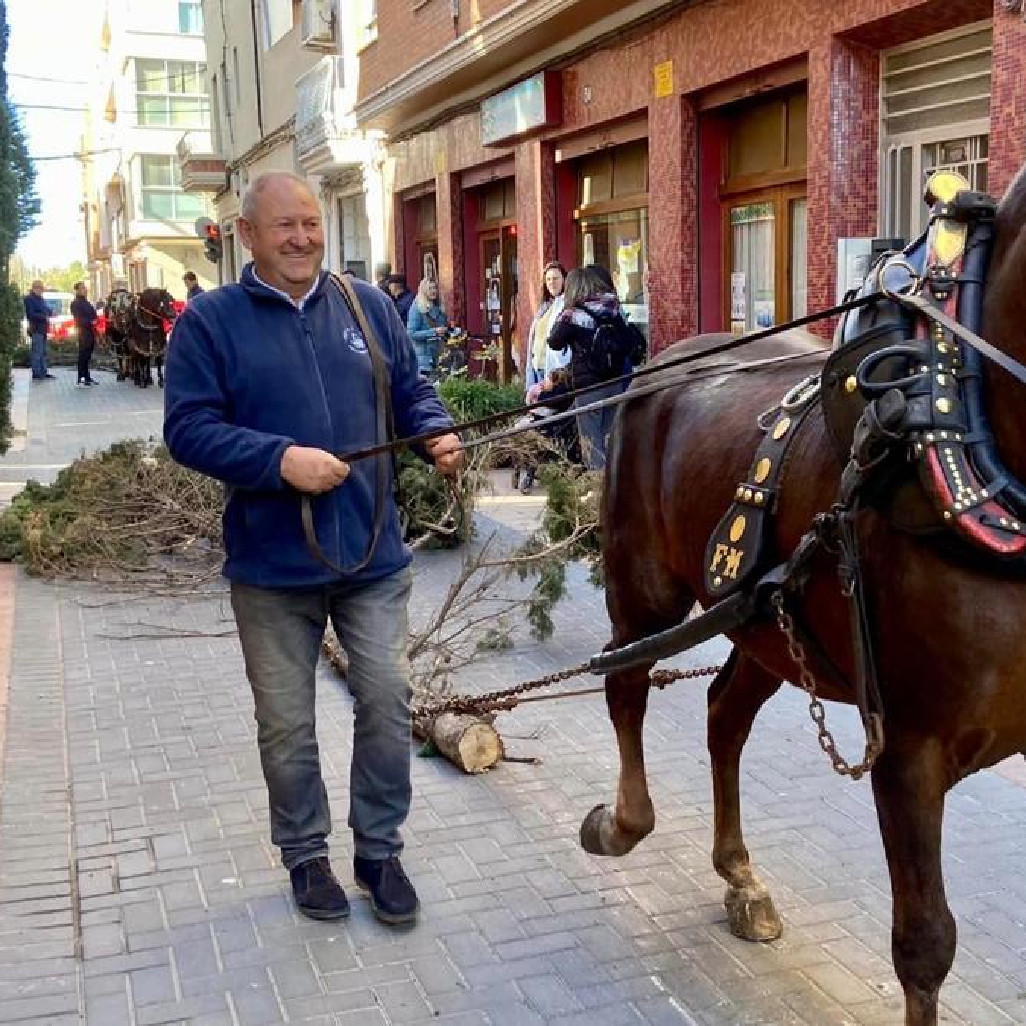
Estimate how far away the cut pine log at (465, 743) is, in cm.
544.5
